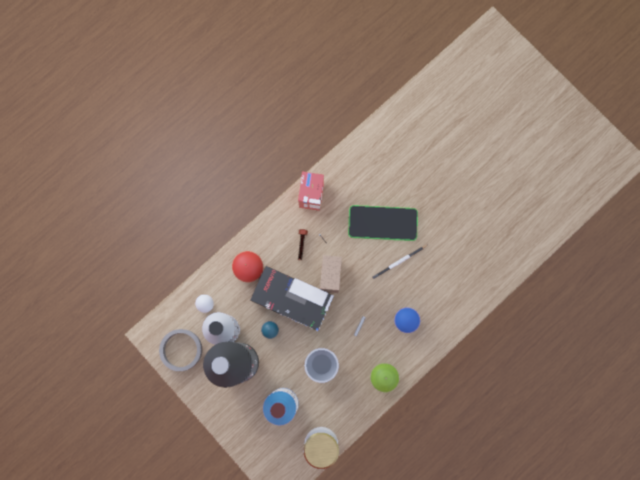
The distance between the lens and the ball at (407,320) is 1.59 m.
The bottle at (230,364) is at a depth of 1.35 m.
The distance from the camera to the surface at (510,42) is 1.74 m.
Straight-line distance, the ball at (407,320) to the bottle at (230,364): 0.43 m.
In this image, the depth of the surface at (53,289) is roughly 2.37 m.
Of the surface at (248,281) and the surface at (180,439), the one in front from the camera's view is the surface at (248,281).
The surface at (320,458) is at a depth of 1.49 m.
